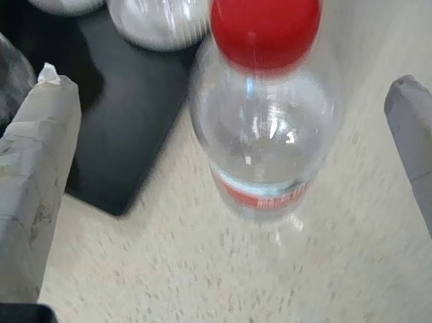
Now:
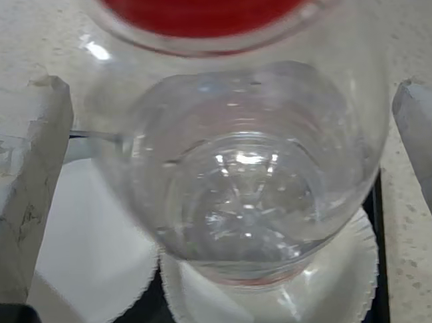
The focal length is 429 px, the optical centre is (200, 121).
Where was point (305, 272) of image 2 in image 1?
[197, 8]
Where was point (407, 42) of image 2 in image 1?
out of view
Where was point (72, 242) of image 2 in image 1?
out of view
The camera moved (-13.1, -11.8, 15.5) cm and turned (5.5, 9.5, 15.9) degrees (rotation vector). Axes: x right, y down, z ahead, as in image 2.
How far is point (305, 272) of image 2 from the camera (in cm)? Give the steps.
Match in image 1: (197, 8)
Lens distortion: small
Without the rotation = (197, 8) rotated by (-5.5, -9.5, -15.9) degrees = (101, 64)
Parallax in y = 64 − 272 = -208 px
Pixels from centre = 64 − 121 = -57 px
Depth = (focal length × move down − pixels from centre × move ahead) ÷ parallax = (429 × (-11.8) − (-57) × 15.5) ÷ (-208) = (-5062.2 − (-883.5)) ÷ (-208) = -4178.7 ÷ (-208) = 20.1 cm
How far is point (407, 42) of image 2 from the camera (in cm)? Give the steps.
Match in image 1: out of view, so can't triangulate
Estimated depth ≈ 25.9 cm
